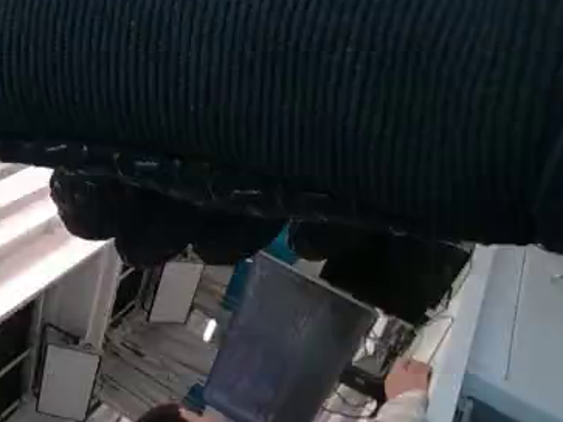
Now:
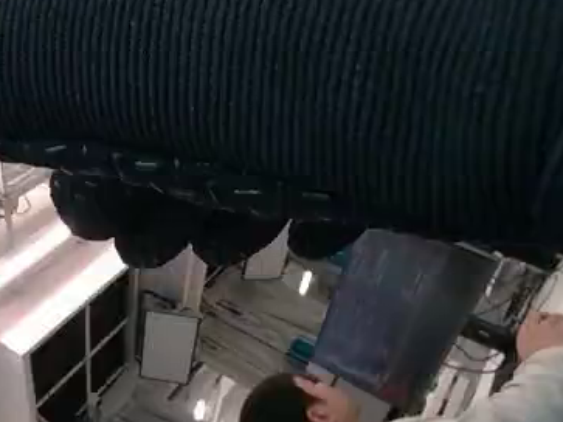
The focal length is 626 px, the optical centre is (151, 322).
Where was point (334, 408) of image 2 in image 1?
out of view
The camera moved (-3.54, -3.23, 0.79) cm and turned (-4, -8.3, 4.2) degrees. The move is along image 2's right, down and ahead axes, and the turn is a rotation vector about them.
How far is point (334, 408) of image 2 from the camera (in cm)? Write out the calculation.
Match in image 1: out of view, so can't triangulate
Depth ~ 109.5 cm
